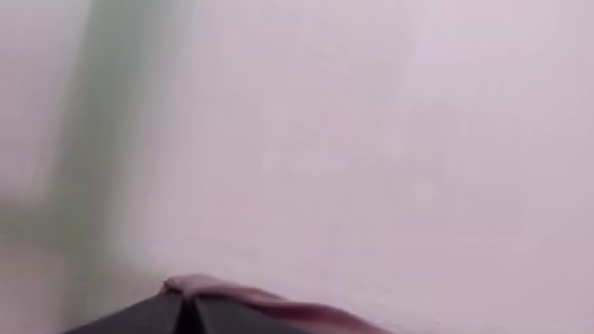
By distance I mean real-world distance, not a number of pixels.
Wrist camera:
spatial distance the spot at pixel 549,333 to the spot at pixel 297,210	0.596 meters
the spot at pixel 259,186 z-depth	0.645 meters
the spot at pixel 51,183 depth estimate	0.582 meters
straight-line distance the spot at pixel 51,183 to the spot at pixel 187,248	0.213 meters
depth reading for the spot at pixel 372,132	0.664 meters
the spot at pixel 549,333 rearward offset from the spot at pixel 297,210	0.139 meters
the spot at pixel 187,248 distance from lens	0.640 meters
